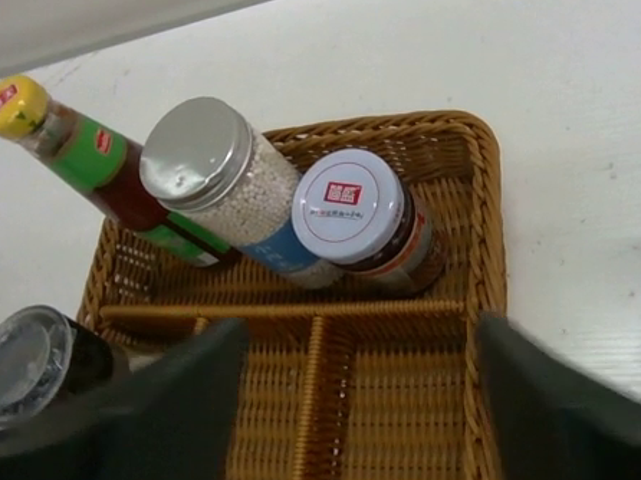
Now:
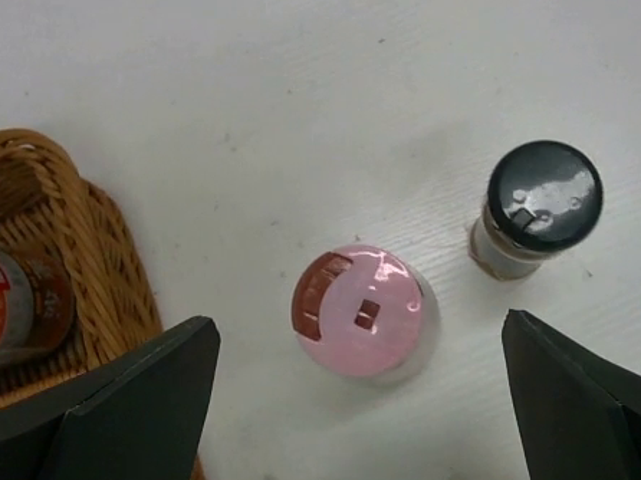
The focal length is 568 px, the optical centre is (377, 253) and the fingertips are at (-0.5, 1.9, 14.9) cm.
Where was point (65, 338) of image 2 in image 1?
[428, 285]
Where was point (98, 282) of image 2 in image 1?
[496, 237]
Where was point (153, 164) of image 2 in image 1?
[537, 172]
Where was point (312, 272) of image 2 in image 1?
out of view
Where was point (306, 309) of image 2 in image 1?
out of view
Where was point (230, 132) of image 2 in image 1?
[615, 162]
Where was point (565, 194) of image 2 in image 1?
out of view
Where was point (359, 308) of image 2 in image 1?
out of view
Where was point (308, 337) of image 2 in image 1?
out of view
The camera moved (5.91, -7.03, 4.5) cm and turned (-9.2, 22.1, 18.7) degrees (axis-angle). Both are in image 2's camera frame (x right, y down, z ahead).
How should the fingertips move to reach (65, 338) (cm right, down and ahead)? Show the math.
Match in image 1: (428, 285)
Lens distortion: small
Without the rotation = (428, 285) rotated by (9.2, -22.1, -18.7) degrees = (200, 212)
Disparity in x = 200 − 65 = 135 px
Pixels from centre = 200 − 377 = -177 px
Depth = (focal length × move right − pixels from centre × move ahead) ÷ disparity = (568 × 5.91 − (-177) × 4.5) ÷ 135 = (3356.88 − (-796.5)) ÷ 135 = 4153.38 ÷ 135 = 30.8 cm
Right of the camera ≈ -17.1 cm
Down from the camera ≈ 4.7 cm
From the fingertips = (right, down, depth) − fingertips = (-17.1, 4.7, 30.8) − (-0.5, 1.9, 14.9) = (-16.6, 2.8, 15.9) cm
If I closed now, would that point be between the fingertips? no
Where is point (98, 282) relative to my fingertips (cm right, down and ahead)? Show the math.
Match in image 1: (496, 237)
Lens distortion: small
Without the rotation = (496, 237) rotated by (9.2, -22.1, -18.7) degrees = (251, 143)
Disparity in x = 251 − 98 = 153 px
Pixels from centre = 251 − 377 = -126 px
Depth = (focal length × move right − pixels from centre × move ahead) ÷ disparity = (568 × 5.91 − (-126) × 4.5) ÷ 153 = (3356.88 − (-567)) ÷ 153 = 3923.88 ÷ 153 = 25.6 cm
Right of the camera ≈ -12.8 cm
Down from the camera ≈ 1.3 cm
From the fingertips = (right, down, depth) − fingertips = (-12.8, 1.3, 25.6) − (-0.5, 1.9, 14.9) = (-12.3, -0.6, 10.7) cm
If I closed now, would that point be between the fingertips? no
